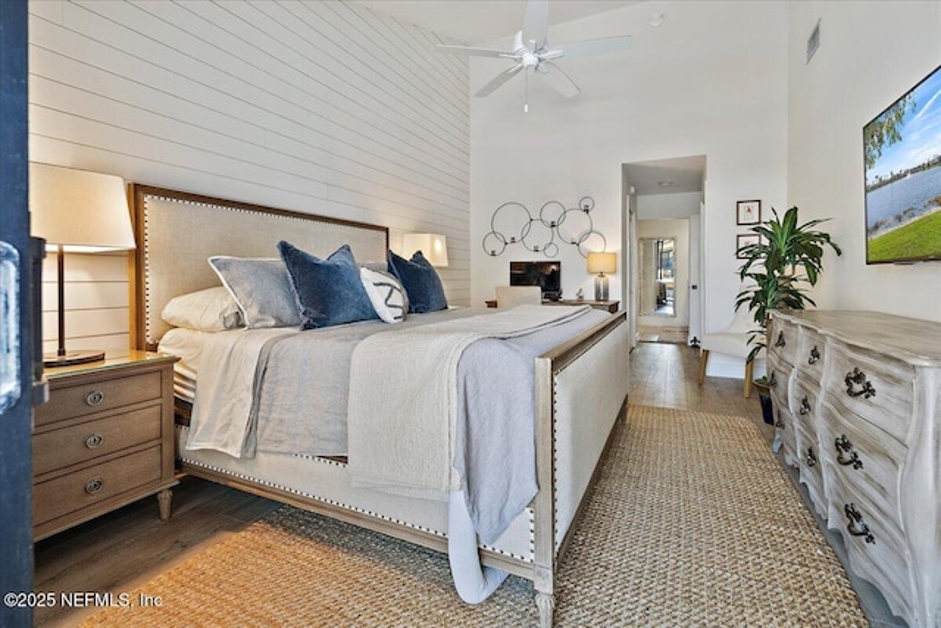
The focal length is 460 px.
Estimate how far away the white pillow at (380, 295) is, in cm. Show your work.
Endpoints: (365, 267), (391, 323)
Real size ≈ 34.4 cm
Size in the image = sqrt((391 - 365)^2 + (323 - 267)^2) = 62 px
Distance = focal length * real size / size in the image = 460 * 34.4 / 62 = 255.2 cm
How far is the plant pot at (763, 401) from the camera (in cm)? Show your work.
Endpoints: (759, 378), (772, 425)
Real size ≈ 34.4 cm
Size in the image = sqrt((772 - 759)^2 + (425 - 378)^2) = 49 px
Distance = focal length * real size / size in the image = 460 * 34.4 / 49 = 322.9 cm
